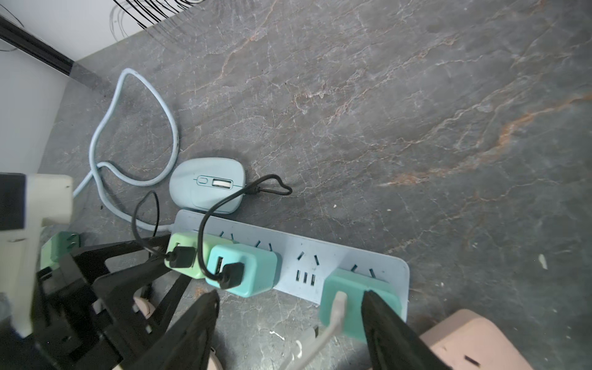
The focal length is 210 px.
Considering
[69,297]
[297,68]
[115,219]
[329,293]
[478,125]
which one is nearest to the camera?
[329,293]

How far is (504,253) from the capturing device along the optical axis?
148 millimetres

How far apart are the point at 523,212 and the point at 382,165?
0.328 feet

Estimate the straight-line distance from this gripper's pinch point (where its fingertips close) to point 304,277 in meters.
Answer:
0.076

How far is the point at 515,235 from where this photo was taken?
0.148 metres

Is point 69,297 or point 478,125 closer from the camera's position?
point 69,297

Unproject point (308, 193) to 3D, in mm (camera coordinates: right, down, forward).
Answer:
(19, 9, 212)

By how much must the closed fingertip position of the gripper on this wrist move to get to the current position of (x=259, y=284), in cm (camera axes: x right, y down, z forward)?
(-2.1, 1.4, 4.7)

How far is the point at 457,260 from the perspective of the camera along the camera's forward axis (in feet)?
0.514

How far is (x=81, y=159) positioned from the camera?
38.7 centimetres

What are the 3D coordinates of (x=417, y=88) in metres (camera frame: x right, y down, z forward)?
(0.122, -0.085, 0.197)

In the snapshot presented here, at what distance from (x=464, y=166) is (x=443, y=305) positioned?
0.335 ft

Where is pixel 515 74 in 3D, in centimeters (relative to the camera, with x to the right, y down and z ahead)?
(18.7, -8.4, 17.1)

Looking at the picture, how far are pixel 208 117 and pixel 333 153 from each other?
18.5 cm

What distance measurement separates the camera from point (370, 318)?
0.286 ft

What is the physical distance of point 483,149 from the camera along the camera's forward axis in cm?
16.7

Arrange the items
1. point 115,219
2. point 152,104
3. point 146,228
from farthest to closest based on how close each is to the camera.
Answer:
1. point 152,104
2. point 115,219
3. point 146,228

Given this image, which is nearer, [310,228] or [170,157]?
[310,228]

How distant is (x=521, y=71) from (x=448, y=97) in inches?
2.09

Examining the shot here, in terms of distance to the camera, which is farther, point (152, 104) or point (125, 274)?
point (152, 104)

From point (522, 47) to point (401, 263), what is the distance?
0.654 ft

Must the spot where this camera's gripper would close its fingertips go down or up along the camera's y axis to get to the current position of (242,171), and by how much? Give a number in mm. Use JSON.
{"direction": "up", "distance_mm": 63}

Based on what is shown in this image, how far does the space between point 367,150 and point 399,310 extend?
133 millimetres

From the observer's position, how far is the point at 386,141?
0.643ft

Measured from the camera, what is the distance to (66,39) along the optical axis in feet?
1.590

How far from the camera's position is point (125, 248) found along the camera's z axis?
20.4 cm

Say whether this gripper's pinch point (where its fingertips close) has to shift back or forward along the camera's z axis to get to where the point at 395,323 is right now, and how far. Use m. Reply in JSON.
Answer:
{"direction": "back", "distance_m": 0.023}
